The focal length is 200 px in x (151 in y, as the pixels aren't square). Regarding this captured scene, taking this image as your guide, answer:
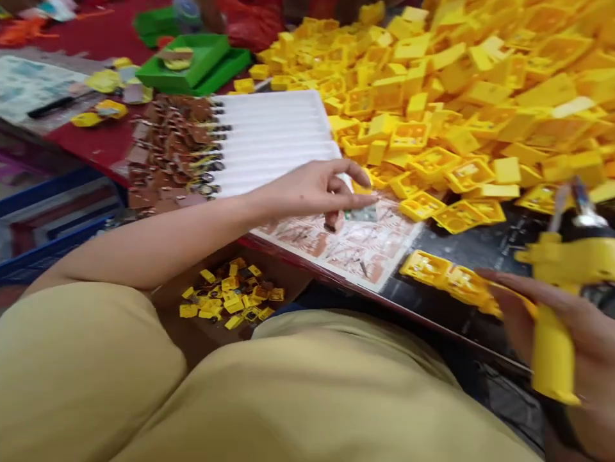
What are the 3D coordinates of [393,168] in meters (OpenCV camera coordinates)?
(0.141, -0.137, 0.348)

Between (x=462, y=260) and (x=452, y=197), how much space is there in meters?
0.13

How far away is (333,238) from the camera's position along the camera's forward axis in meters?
0.31

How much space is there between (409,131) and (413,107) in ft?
0.18

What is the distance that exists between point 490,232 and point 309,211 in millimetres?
285

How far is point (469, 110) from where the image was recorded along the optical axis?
0.32 m

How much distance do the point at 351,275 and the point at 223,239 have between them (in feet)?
0.59

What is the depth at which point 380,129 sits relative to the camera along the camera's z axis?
30.6 cm

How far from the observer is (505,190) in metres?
0.28

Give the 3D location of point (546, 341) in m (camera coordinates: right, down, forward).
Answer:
(0.169, 0.104, 0.157)

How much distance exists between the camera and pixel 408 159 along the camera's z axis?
303mm

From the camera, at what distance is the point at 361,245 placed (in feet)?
0.99

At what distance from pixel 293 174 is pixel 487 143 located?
0.32m

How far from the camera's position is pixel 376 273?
282 millimetres

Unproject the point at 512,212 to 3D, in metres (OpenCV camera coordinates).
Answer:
(0.300, -0.035, 0.320)

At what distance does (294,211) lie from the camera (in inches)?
6.97

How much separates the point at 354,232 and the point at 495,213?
195mm

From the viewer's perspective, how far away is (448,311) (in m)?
0.26
